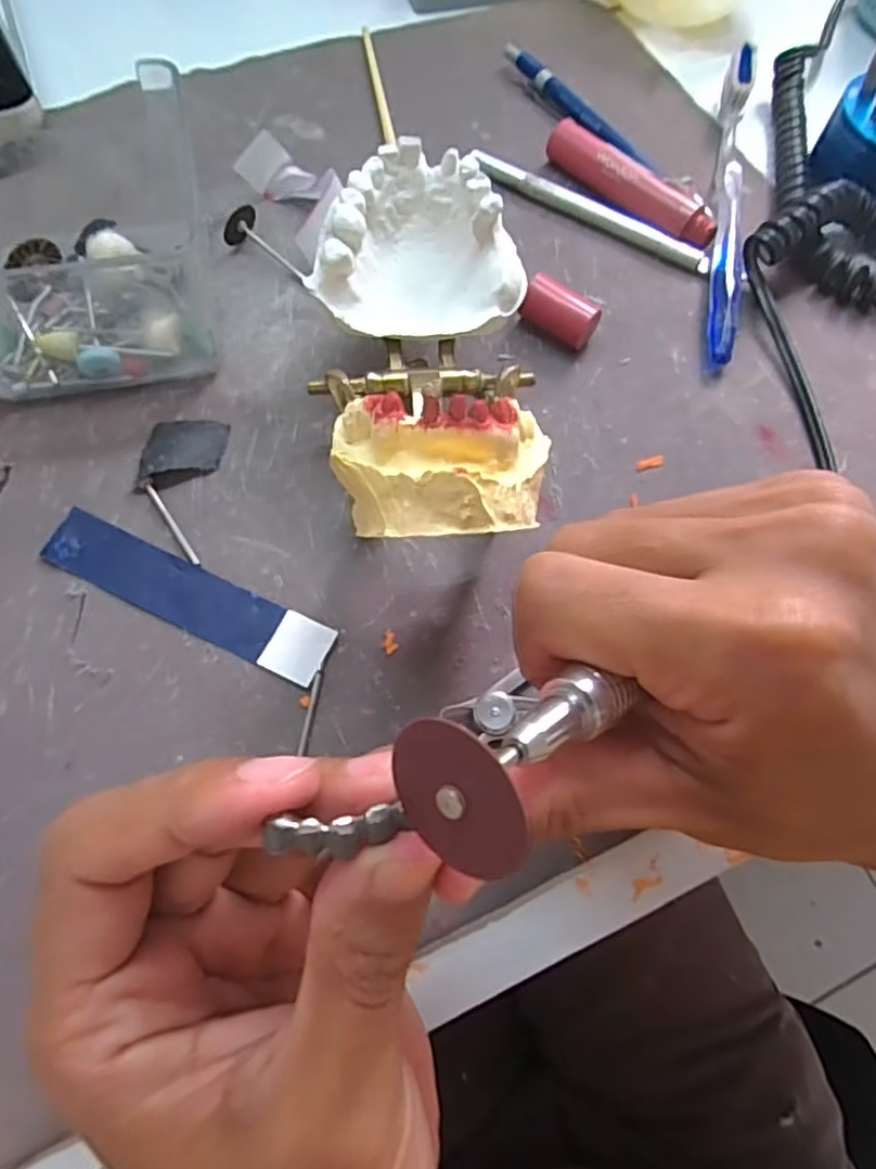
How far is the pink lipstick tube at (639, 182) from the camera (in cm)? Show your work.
Opposite edges: (549, 136), (712, 238)
Real size across the line of sight ≈ 8.6 cm
Size in pixels = √((712 - 549)² + (238 - 136)²) = 192 px
Focal length ≈ 670 px
Depth = focal length × real size / size in pixels = 670 × 8.6 / 192 = 30.0 cm
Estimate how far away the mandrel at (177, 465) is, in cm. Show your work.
Opposite edges: (223, 423), (192, 565)
Real size across the line of sight ≈ 5.1 cm
Size in pixels = √((223 - 192)² + (565 - 423)²) = 145 px
Depth = focal length × real size / size in pixels = 670 × 5.1 / 145 = 23.6 cm
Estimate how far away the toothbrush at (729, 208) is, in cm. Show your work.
Opposite edges: (739, 47), (719, 376)
Real size across the line of sight ≈ 14.7 cm
Size in pixels = √((739 - 719)² + (376 - 47)²) = 330 px
Depth = focal length × real size / size in pixels = 670 × 14.7 / 330 = 29.8 cm
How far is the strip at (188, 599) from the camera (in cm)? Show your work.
Opposite edges: (55, 531), (323, 662)
Real size across the line of sight ≈ 9.9 cm
Size in pixels = √((323 - 55)² + (662 - 531)²) = 298 px
Depth = focal length × real size / size in pixels = 670 × 9.9 / 298 = 22.3 cm
